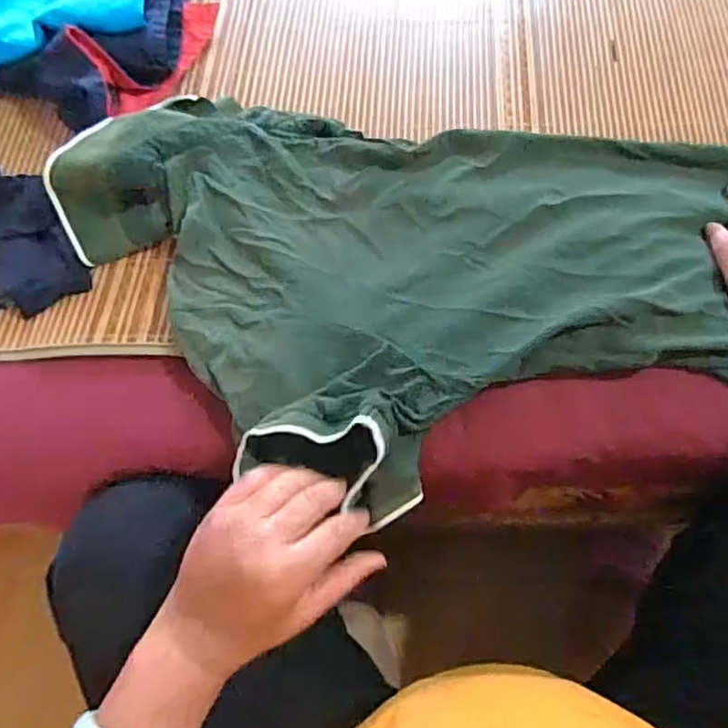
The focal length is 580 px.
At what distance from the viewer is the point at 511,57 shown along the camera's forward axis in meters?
0.558

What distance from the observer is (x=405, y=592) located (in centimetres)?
81.2

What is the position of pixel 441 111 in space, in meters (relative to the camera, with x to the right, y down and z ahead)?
(0.079, -0.247, 0.550)

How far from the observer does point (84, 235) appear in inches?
20.61

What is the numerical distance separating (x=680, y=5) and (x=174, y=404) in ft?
2.109

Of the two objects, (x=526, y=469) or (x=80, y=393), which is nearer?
(x=526, y=469)

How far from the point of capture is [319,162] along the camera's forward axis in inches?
20.41

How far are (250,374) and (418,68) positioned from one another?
1.160 feet

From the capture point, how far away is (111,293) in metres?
0.519

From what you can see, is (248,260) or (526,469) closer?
(526,469)

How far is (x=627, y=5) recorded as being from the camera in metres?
0.561

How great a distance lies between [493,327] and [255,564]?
227 millimetres

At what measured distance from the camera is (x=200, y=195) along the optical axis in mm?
504

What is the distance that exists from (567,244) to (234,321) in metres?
0.270

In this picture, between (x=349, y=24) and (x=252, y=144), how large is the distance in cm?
20.0

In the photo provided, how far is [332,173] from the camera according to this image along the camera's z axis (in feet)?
1.687

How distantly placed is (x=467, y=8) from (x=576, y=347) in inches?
15.91

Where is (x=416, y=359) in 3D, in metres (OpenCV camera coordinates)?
(0.044, -0.005, 0.444)

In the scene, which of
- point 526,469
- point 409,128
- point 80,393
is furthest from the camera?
point 409,128

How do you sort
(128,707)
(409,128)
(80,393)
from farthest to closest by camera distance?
(409,128) > (80,393) > (128,707)

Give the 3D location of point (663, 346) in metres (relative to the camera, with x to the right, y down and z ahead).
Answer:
(0.229, -0.014, 0.410)

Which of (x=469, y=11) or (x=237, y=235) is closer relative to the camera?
(x=237, y=235)

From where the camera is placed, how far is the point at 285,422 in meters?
0.435
